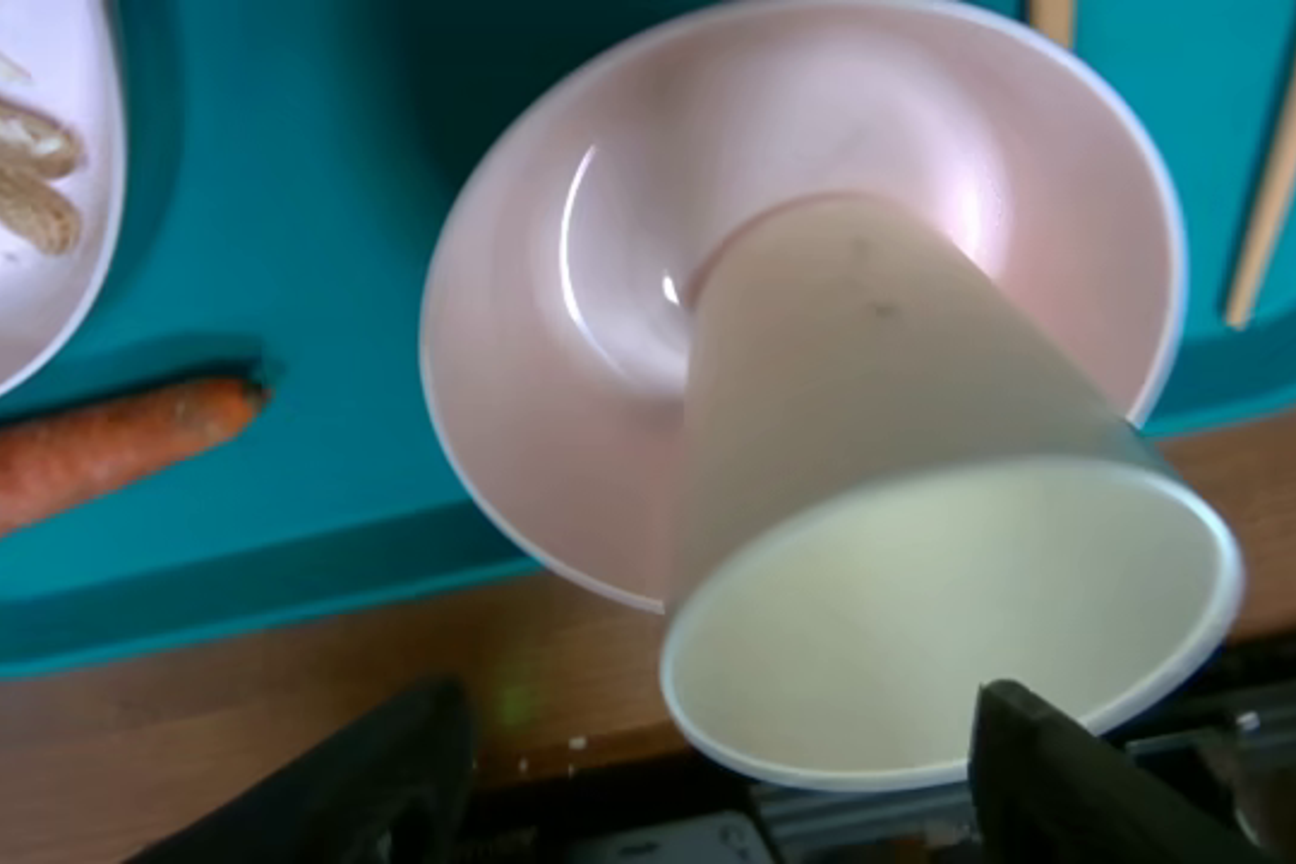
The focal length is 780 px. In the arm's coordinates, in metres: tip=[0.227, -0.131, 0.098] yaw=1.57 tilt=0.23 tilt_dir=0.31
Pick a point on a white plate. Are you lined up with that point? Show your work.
White plate: pixel (32, 44)
Where the gripper would land: (712, 641)
Offset right in the image: about -0.108 m
Offset up in the image: about 0.056 m
Image right, in the arm's axes = (cos(yaw), sin(yaw)) = (cos(1.57), sin(1.57)) = (0.001, 1.000)
Image up, in the arm's axes = (-sin(yaw), cos(yaw)) = (-1.000, 0.001)
Move = offset right * image right + offset up * image up = -0.108 * (0.001, 1.000) + 0.056 * (-1.000, 0.001) = (-0.056, -0.108) m
Target = tip + move = (0.227, -0.131) + (-0.056, -0.108) = (0.171, -0.239) m
Distance to move = sqrt((-0.056)^2 + (-0.108)^2) = 0.122 m
Lined up (within 0.02 m)? 0.122 >= 0.02, so no
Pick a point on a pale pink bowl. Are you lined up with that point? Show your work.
Pale pink bowl: pixel (766, 104)
Where the gripper would land: (712, 641)
Offset right in the image: about 0.015 m
Offset up in the image: about 0.045 m
Image right, in the arm's axes = (cos(yaw), sin(yaw)) = (cos(1.57), sin(1.57)) = (0.001, 1.000)
Image up, in the arm's axes = (-sin(yaw), cos(yaw)) = (-1.000, 0.001)
Move = offset right * image right + offset up * image up = 0.015 * (0.001, 1.000) + 0.045 * (-1.000, 0.001) = (-0.045, 0.015) m
Target = tip + move = (0.227, -0.131) + (-0.045, 0.015) = (0.182, -0.116) m
Distance to move = sqrt((-0.045)^2 + 0.015^2) = 0.047 m
Lined up (within 0.02 m)? 0.047 >= 0.02, so no
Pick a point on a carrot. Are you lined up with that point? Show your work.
Carrot: pixel (54, 459)
Where the gripper would land: (712, 641)
Offset right in the image: about -0.139 m
Offset up in the image: about -0.023 m (as if seen from straight overhead; perspective puts the point's pixel above the landing spot)
Image right, in the arm's axes = (cos(yaw), sin(yaw)) = (cos(1.57), sin(1.57)) = (0.001, 1.000)
Image up, in the arm's axes = (-sin(yaw), cos(yaw)) = (-1.000, 0.001)
Move = offset right * image right + offset up * image up = -0.139 * (0.001, 1.000) + (-0.023) * (-1.000, 0.001) = (0.023, -0.139) m
Target = tip + move = (0.227, -0.131) + (0.023, -0.139) = (0.250, -0.270) m
Distance to move = sqrt(0.023^2 + (-0.139)^2) = 0.141 m
Lined up (within 0.02 m)? 0.141 >= 0.02, so no
